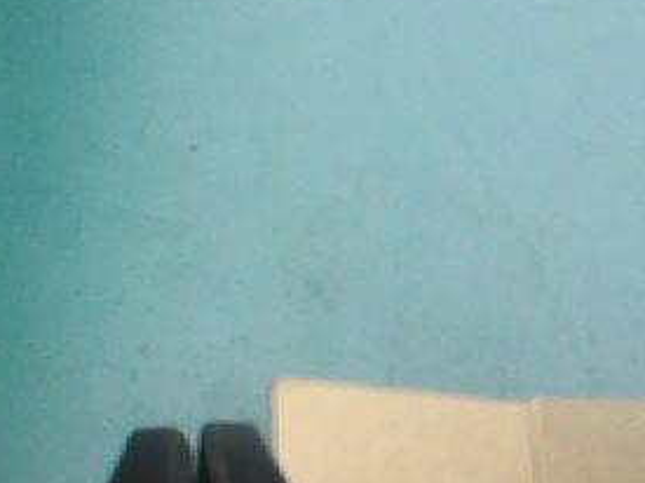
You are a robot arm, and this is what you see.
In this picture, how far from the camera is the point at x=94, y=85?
~42 centimeters.
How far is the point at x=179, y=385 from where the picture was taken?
~39 centimeters.
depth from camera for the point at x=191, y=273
~41 centimeters.
